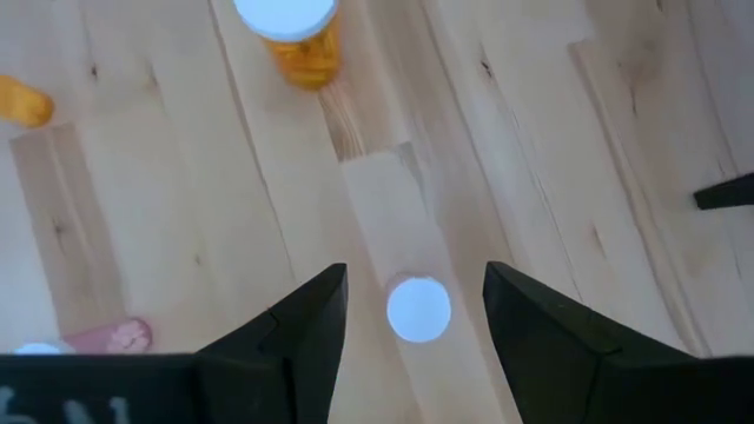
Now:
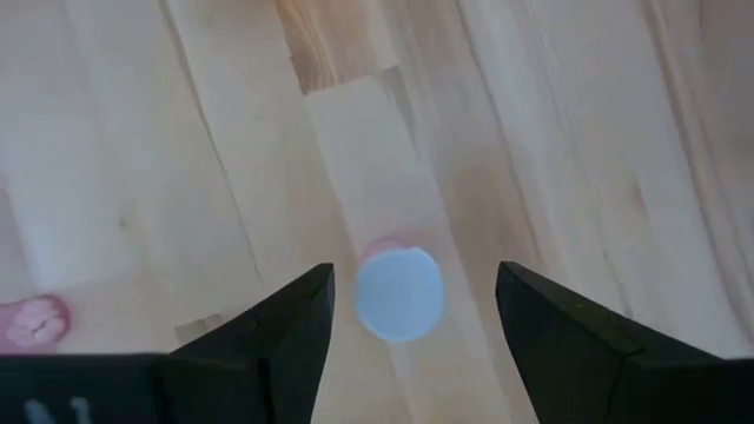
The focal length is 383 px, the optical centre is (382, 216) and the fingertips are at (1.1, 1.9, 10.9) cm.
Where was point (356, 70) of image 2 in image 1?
[378, 144]
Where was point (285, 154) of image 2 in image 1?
[325, 208]
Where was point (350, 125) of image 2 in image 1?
[374, 185]
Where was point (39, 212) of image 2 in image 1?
[134, 252]
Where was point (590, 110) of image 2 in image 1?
[556, 172]
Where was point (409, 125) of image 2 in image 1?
[420, 186]
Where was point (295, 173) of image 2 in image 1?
[332, 222]
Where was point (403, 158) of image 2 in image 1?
[414, 209]
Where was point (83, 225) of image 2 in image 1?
[166, 262]
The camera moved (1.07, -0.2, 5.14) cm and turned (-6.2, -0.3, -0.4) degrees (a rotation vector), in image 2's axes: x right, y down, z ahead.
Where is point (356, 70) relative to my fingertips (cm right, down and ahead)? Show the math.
Same point in image 1: (378, 144)
Lens distortion: small
Corrected for the turn = (378, 144) rotated by (6.2, 0.3, 0.4) degrees = (381, 100)
Parallax in y = 100 - 70 = 30 px
Pixels from centre = 100 - 216 = -116 px
Depth = (focal length * move down - pixels from centre * move ahead) / parallax = (383 * (-0.2) - (-116) * 5.14) / 30 = (-76.6 - (-596.24)) / 30 = 519.64 / 30 = 17.3 cm
Right of the camera = (x - centre x) * depth / focal length = (356 - 382) * 17.3 / 383 = -1.2 cm
Down from the camera = (y - centre y) * depth / focal length = (70 - 216) * 17.3 / 383 = -6.6 cm
From the fingertips = (right, down, depth) - fingertips = (-1.2, -6.6, 17.3) - (1.1, 1.9, 10.9) = (-2.3, -8.5, 6.4) cm
Between the fingers? no
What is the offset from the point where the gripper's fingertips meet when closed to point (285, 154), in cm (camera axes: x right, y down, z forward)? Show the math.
Same point in image 1: (325, 208)
Lens distortion: small
Corrected for the turn = (325, 208) rotated by (6.2, 0.3, 0.4) degrees = (327, 166)
Parallax in x = 327 - 285 = 42 px
Pixels from centre = 327 - 382 = -55 px
Depth = (focal length * move right - pixels from centre * move ahead) / parallax = (383 * 1.07 - (-55) * 5.14) / 42 = (409.81 - (-282.7)) / 42 = 692.51 / 42 = 16.5 cm
Right of the camera = (x - centre x) * depth / focal length = (285 - 382) * 16.5 / 383 = -4.2 cm
Down from the camera = (y - centre y) * depth / focal length = (154 - 216) * 16.5 / 383 = -2.7 cm
From the fingertips = (right, down, depth) - fingertips = (-4.2, -2.7, 16.5) - (1.1, 1.9, 10.9) = (-5.3, -4.6, 5.6) cm
Between the fingers? no
